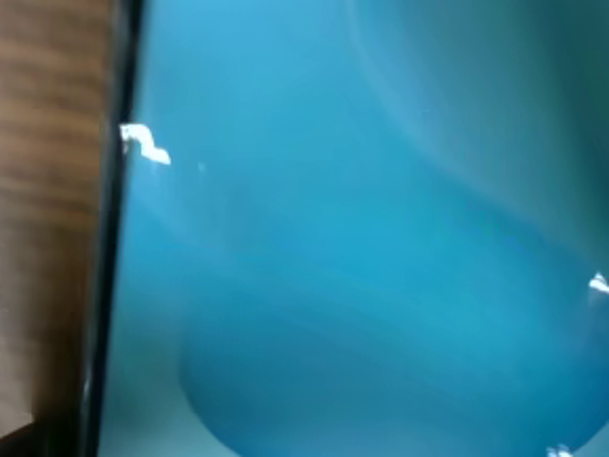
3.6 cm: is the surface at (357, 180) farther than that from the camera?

yes

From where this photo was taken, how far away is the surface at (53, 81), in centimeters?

about 6.6 cm

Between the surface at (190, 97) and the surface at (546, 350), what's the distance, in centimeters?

about 5.0 cm

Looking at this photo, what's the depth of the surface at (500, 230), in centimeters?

about 6.9 cm

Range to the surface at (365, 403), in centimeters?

about 8.5 cm

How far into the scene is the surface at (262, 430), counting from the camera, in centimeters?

about 8.9 cm

